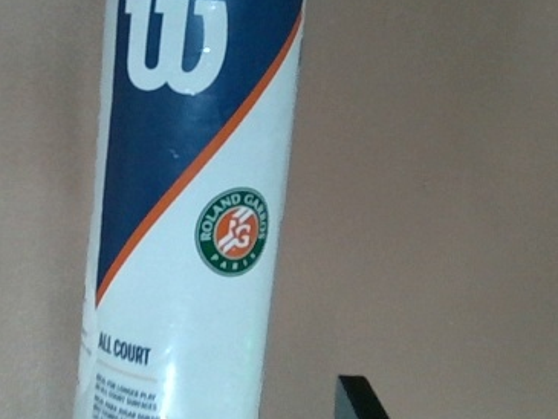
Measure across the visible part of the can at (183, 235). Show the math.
True size ≈ 6.8 cm
Endpoints: (90, 228), (277, 242)
Apparent size = sqrt((277 - 90)^2 + (242 - 228)^2) = 188 px
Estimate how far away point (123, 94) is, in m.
0.199
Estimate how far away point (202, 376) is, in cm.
20.4
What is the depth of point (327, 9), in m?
0.266
